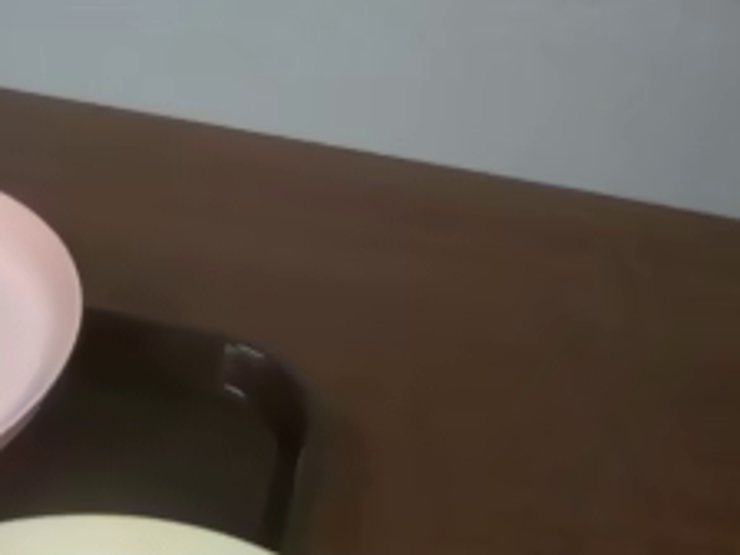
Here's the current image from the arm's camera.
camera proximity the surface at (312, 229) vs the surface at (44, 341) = surface at (44, 341)
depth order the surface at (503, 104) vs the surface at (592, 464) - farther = surface at (503, 104)
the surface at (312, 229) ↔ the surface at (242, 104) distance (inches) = 5.0
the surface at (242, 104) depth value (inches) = 24.9
